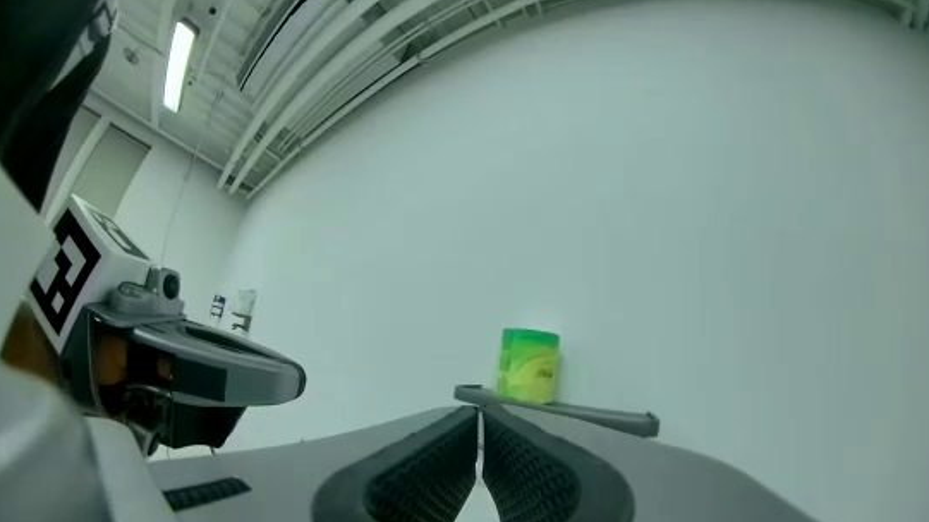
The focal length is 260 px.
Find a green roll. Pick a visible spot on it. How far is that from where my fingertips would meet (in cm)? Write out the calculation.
Where the fingertips would meet: at (467, 399), depth ≈ 10.7 cm
Green roll: at (529, 352), depth ≈ 36.4 cm
Ahead = object depth − fingertip depth = 36.4 − 10.7 = 25.7 cm
Right of the fingertips ≈ 7.4 cm
Down from the fingertips ≈ 5.6 cm
Total distance = √(ahead² + right² + down²) = √(25.7² + 7.4² + 5.6²) = 27.3 cm
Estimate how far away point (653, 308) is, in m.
0.378
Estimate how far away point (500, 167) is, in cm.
65.1
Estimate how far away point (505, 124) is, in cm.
71.1
